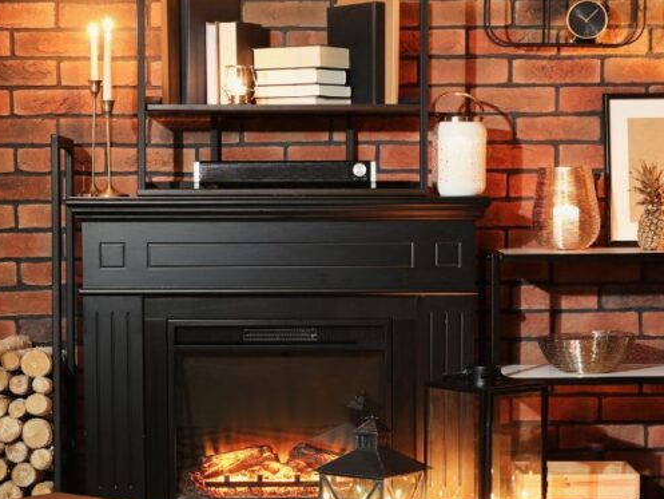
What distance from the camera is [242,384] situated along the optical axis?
13.3 feet

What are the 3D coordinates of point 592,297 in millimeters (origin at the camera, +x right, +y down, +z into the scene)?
(810, 151, 4378)

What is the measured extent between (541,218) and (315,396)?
2.83ft

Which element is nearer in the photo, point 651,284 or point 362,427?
point 362,427

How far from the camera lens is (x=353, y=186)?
412 centimetres

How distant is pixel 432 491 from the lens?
3.85m

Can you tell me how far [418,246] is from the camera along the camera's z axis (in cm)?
397

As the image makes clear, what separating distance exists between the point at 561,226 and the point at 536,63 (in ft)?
1.88

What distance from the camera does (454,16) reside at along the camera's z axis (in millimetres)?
4324

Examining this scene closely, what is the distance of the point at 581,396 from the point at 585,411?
0.05m

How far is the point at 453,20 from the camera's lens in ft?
14.2

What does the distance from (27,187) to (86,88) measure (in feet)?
1.16

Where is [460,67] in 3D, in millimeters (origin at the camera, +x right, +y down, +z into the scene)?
(393, -558, 4328)

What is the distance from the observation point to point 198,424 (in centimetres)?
405

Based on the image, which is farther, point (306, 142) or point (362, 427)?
point (306, 142)

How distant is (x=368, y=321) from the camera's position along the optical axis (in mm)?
3977

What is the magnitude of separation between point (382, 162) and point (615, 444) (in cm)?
114

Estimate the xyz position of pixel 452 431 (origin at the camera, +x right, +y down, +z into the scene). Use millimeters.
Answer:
(325, 493, 3785)

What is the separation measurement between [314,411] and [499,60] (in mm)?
1221

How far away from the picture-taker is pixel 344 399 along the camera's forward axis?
4.08 meters
